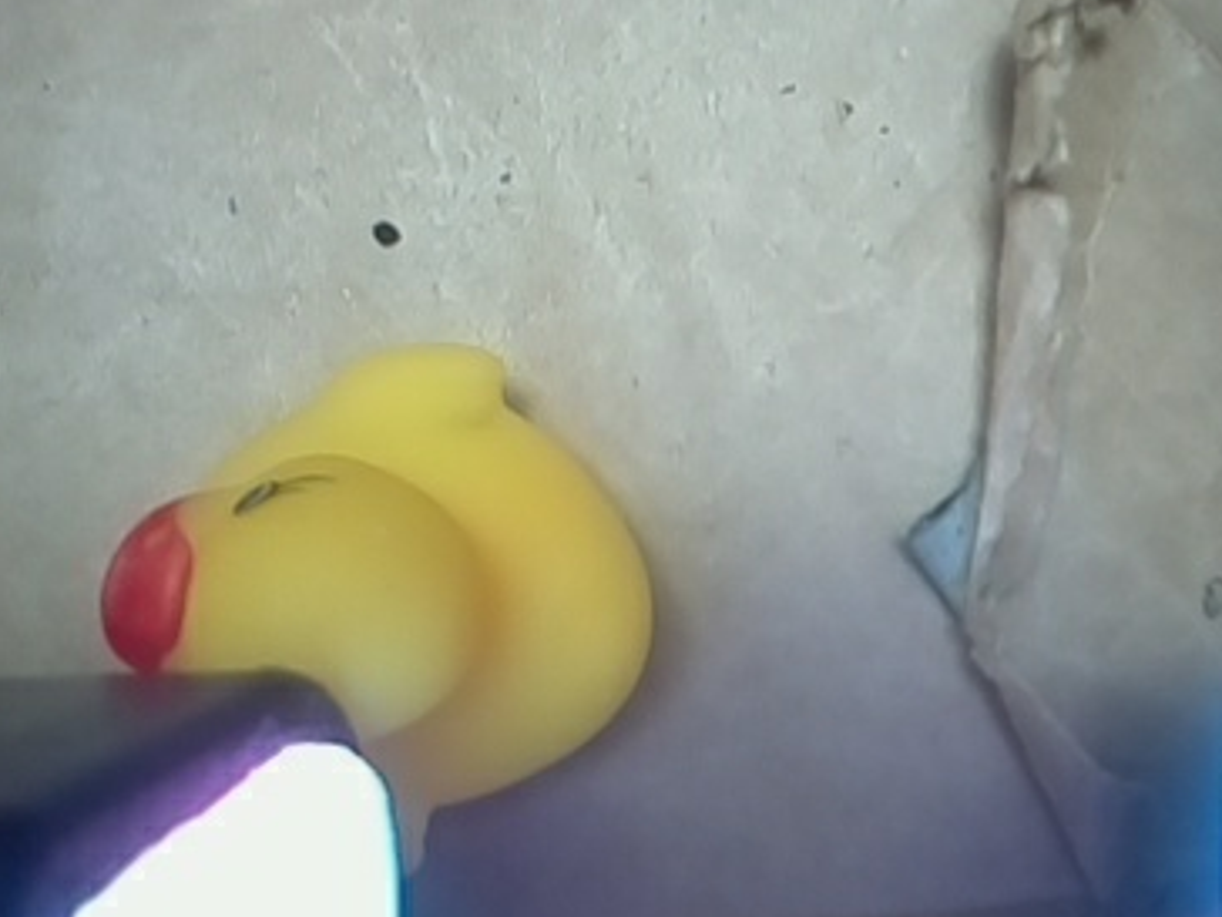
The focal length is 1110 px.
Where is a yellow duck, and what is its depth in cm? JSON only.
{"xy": [401, 545], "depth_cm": 7.4}
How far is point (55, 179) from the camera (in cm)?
8.3
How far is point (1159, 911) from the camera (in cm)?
8.5
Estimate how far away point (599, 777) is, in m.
0.083
